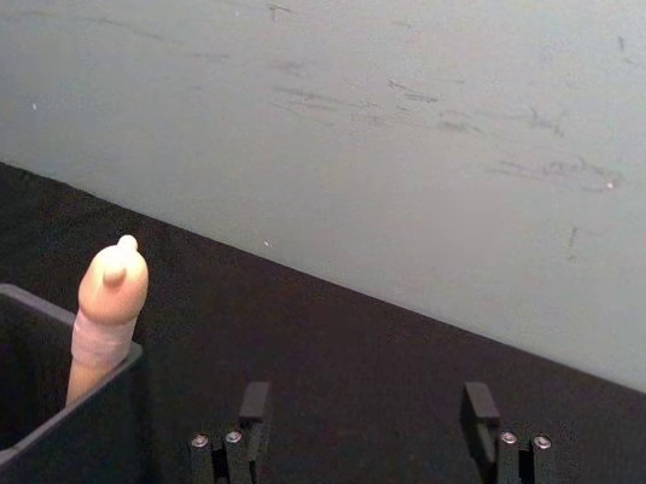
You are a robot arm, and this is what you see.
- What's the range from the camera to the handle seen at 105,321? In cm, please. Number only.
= 13.2
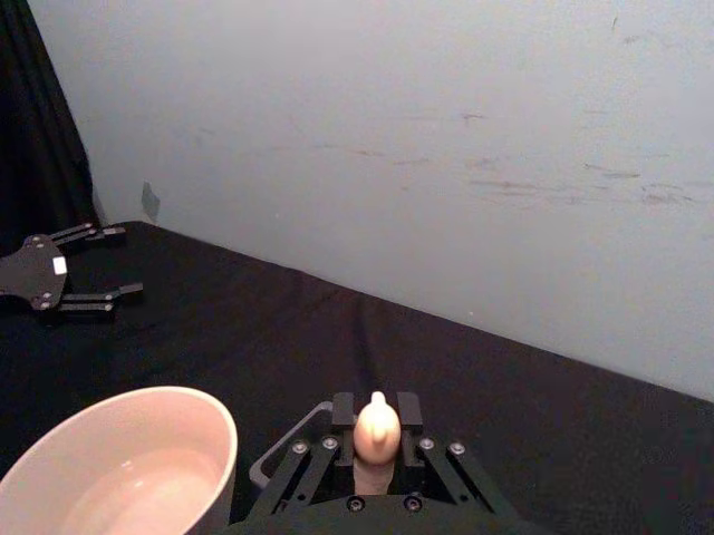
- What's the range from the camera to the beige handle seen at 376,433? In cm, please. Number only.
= 14.1
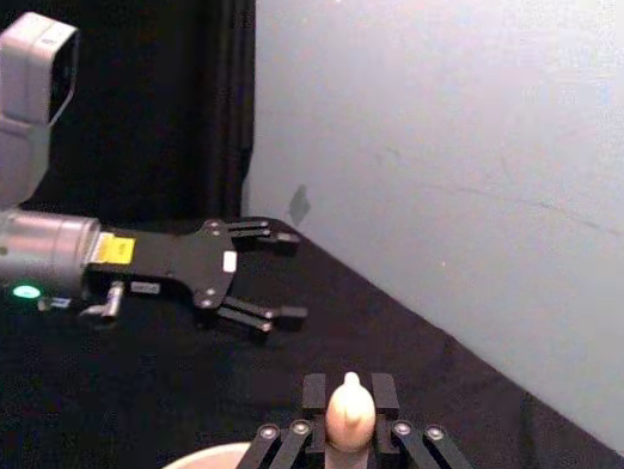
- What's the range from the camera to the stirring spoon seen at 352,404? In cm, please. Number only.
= 14.1
